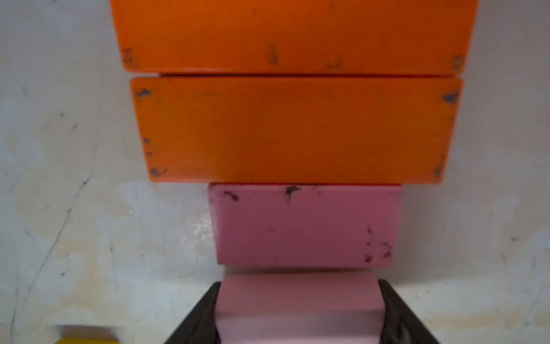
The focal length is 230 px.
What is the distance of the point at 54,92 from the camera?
0.276 feet

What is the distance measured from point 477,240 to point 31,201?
0.180 metres

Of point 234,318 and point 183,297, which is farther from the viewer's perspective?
point 183,297

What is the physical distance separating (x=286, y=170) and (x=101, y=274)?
0.323 feet

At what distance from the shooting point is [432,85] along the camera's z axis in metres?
0.059

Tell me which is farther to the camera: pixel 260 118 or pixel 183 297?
pixel 183 297

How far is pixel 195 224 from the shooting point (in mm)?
97

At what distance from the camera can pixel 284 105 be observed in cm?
6.5

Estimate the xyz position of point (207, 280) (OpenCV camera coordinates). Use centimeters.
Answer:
(-2.9, 4.5, 10.5)

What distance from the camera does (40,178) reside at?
0.095 meters

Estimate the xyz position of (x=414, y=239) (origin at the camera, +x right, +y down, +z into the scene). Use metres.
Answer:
(0.058, 0.026, 0.091)

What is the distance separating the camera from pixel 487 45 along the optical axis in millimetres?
67

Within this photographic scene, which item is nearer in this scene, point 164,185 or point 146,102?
point 146,102

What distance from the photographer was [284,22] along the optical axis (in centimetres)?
5.8

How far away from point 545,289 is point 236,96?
5.94 inches

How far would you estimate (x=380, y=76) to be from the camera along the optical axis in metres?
0.061

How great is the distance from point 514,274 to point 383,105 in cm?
10.0

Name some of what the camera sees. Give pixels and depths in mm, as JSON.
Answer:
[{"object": "light pink block", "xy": [299, 315], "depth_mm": 81}, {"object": "darker pink bar", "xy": [304, 227], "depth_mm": 76}]
